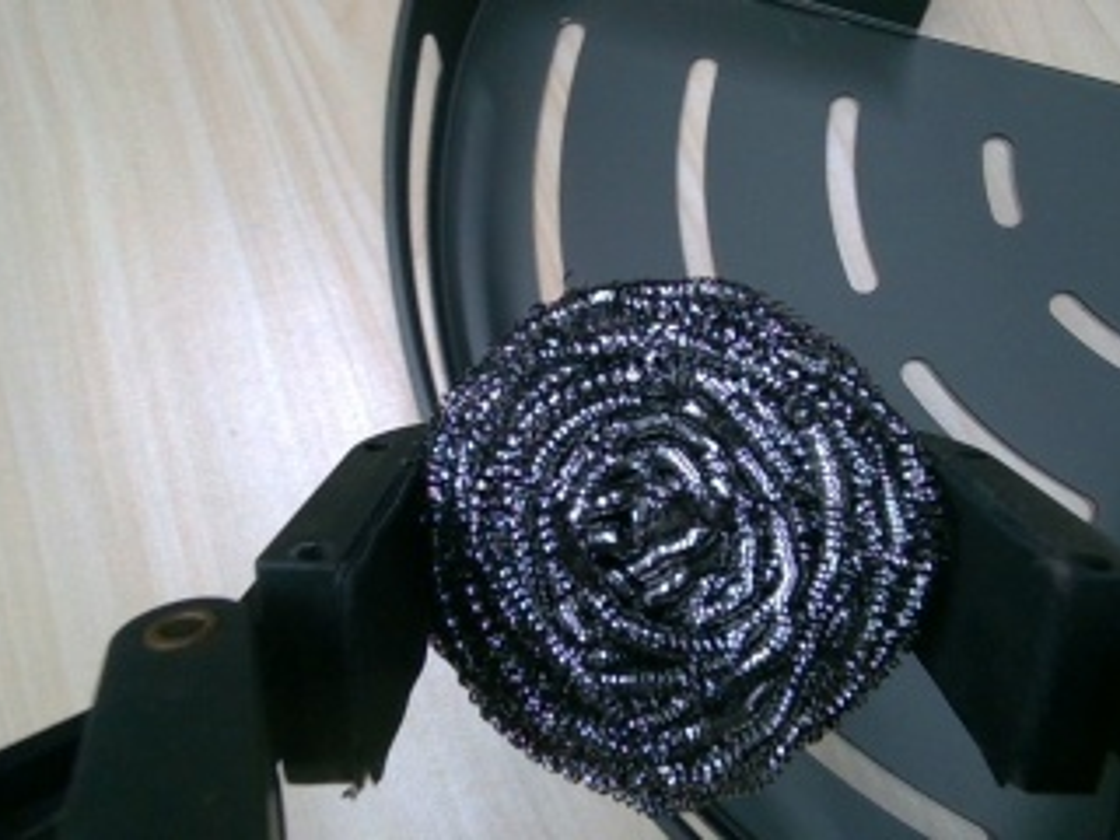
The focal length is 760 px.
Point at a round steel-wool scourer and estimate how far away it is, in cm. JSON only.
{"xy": [684, 484], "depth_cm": 7.6}
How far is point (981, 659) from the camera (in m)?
0.076
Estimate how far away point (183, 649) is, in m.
0.062
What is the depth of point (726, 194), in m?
0.207
